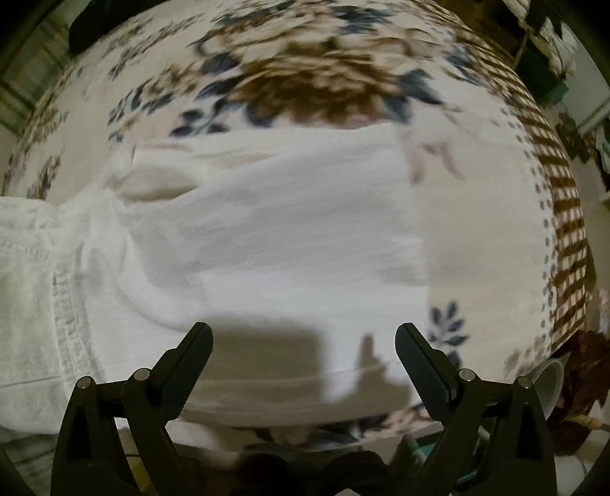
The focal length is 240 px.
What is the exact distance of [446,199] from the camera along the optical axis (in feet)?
0.65

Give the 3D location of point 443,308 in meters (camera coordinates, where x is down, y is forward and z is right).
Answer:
(0.047, 0.191, 0.131)

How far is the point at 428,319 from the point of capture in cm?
18.9

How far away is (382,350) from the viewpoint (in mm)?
187

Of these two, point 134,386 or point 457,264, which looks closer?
point 134,386

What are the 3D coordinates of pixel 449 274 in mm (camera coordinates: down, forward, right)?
(15, 193, 138)

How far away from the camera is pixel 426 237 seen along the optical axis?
195 millimetres

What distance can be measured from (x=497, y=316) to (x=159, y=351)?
360mm

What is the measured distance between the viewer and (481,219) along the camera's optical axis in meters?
0.20

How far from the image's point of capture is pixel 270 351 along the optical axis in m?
0.19

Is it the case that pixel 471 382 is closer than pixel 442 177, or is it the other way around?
pixel 471 382

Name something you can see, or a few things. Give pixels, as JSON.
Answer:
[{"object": "floral bedspread", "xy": [312, 76]}]

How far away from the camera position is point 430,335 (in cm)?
18.9

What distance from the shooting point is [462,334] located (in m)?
0.19

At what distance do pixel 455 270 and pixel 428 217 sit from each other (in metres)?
0.06

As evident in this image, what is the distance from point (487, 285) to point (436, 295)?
70 millimetres

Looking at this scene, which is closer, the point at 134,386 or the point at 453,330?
the point at 134,386

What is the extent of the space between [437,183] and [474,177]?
0.187 feet
